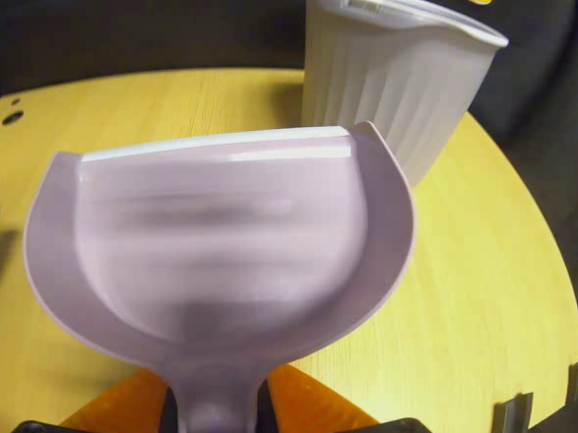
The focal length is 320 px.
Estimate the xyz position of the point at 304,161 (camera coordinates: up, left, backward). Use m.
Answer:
(0.035, -0.010, -0.180)

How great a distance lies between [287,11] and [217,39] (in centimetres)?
10.0

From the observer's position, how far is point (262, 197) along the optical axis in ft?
0.56

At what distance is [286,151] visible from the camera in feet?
0.59

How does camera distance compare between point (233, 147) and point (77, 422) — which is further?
point (233, 147)

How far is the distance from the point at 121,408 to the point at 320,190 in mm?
153

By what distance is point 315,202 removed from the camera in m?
0.17

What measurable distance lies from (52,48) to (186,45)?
18.9cm

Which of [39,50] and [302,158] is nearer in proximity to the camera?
[302,158]

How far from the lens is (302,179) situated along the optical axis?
17.7 centimetres

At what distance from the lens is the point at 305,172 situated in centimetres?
17.8

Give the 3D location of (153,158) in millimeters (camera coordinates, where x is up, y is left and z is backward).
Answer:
(39, 78, -168)

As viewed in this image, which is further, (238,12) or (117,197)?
(238,12)

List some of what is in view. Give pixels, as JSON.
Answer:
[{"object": "matching lilac dustpan", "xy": [223, 252]}, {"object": "white ribbed garbage bin", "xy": [395, 80]}]

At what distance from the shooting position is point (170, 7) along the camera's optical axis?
27.8 centimetres

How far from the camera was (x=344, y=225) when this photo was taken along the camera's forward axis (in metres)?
0.17

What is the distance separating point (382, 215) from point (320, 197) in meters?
0.04

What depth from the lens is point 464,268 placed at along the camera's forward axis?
230 millimetres
